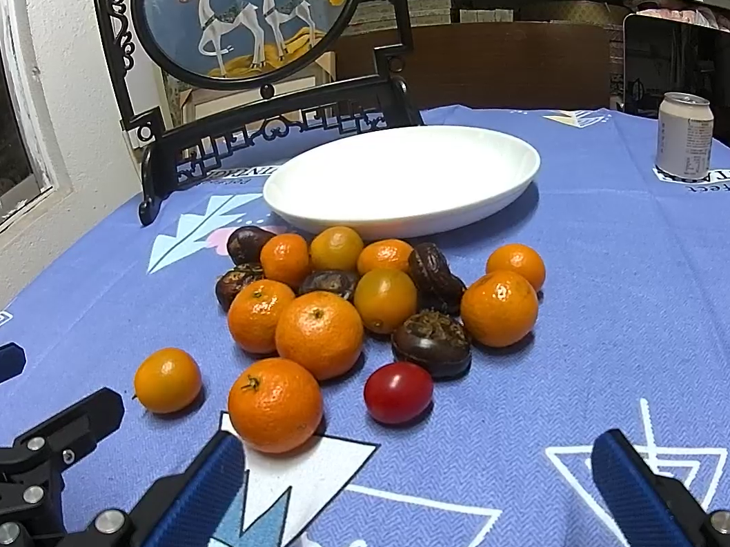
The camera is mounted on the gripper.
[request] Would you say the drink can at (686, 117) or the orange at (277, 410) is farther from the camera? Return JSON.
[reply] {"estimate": "drink can"}
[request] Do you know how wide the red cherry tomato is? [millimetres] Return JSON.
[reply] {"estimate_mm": 31}
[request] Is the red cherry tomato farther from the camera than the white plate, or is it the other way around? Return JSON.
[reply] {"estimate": "white plate"}
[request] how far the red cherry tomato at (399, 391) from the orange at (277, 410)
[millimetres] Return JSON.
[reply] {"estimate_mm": 54}
